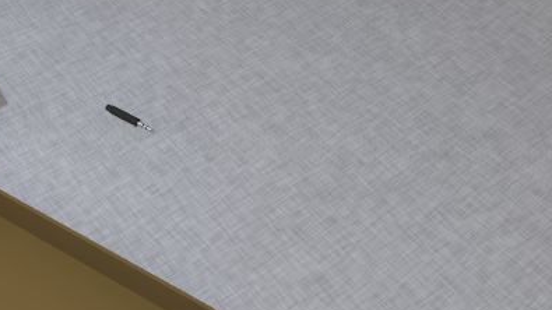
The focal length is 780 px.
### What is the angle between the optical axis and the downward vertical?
~39°

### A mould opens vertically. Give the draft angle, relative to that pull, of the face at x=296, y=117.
~90°

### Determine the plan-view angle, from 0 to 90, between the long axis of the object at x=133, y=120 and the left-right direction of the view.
~29°

